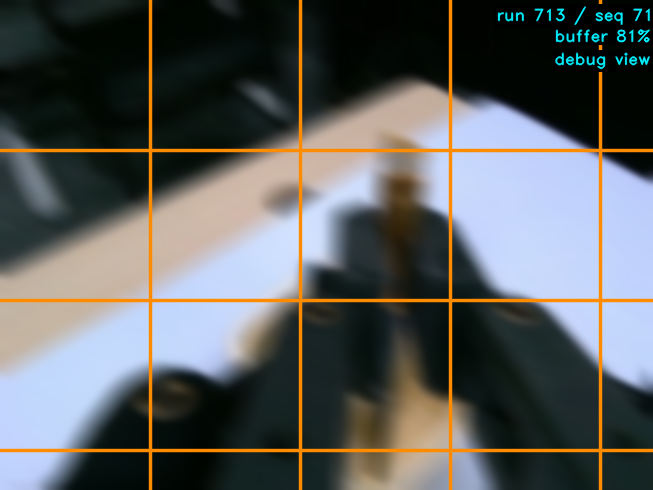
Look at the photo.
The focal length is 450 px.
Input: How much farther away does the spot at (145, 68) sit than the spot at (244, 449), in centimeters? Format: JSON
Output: {"estimate_cm": 87.4}
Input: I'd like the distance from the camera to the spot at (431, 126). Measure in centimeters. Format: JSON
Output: {"estimate_cm": 46.6}
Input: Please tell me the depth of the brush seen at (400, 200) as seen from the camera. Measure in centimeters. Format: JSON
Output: {"estimate_cm": 9.9}
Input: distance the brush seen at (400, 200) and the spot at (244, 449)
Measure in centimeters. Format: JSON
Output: {"estimate_cm": 6.4}
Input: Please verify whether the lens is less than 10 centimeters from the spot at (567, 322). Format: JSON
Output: {"estimate": false}
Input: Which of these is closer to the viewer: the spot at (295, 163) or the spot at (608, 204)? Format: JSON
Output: {"estimate": "spot at (608, 204)"}
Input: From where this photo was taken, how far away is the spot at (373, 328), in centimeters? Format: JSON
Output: {"estimate_cm": 8.1}
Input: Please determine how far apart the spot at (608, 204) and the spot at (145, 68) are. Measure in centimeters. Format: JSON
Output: {"estimate_cm": 88.3}
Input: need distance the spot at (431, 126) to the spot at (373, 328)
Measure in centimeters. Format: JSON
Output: {"estimate_cm": 42.3}
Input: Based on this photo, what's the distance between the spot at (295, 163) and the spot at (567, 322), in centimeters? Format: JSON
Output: {"estimate_cm": 27.4}
